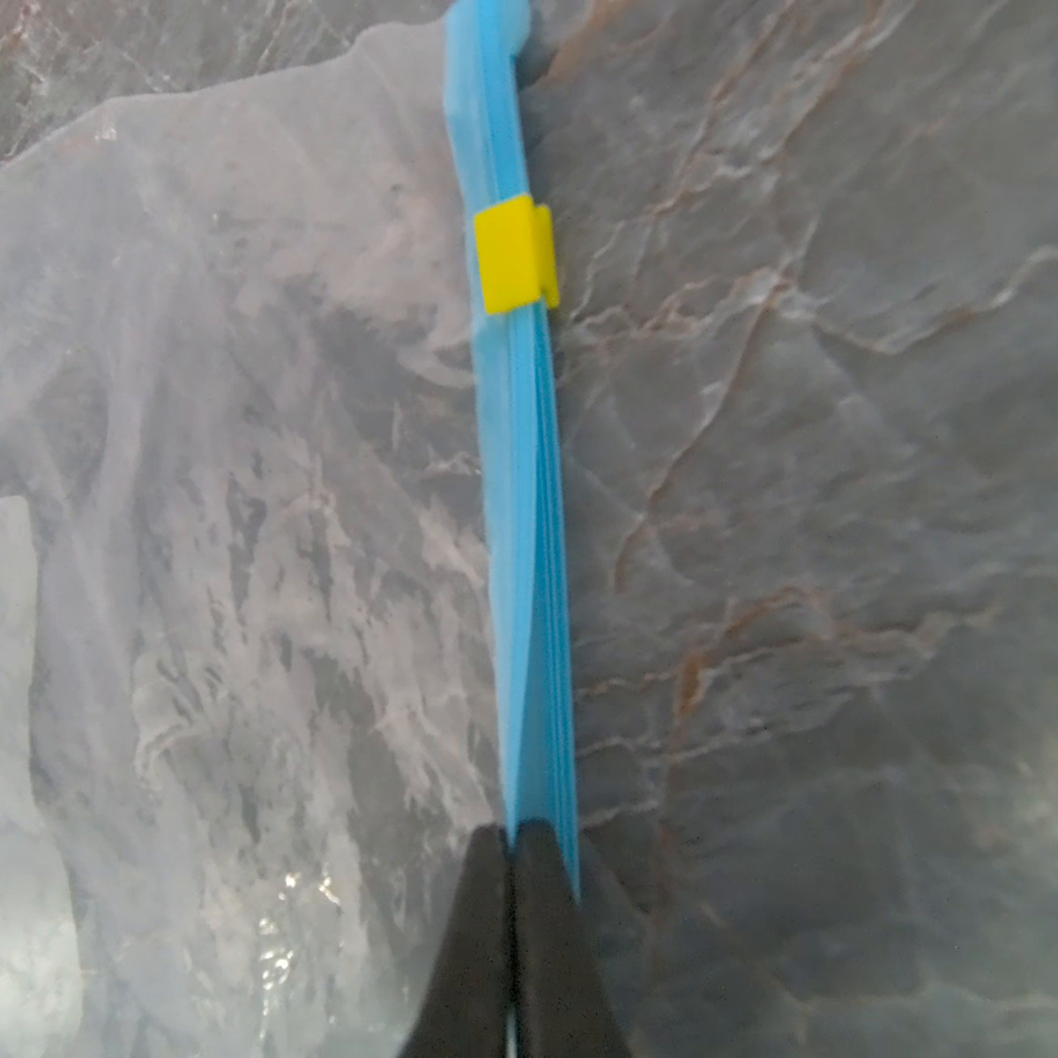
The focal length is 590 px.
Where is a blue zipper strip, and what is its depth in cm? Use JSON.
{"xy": [479, 85], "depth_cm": 9.2}
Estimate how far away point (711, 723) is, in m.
0.09
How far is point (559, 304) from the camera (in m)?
0.09
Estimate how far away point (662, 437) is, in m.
0.09
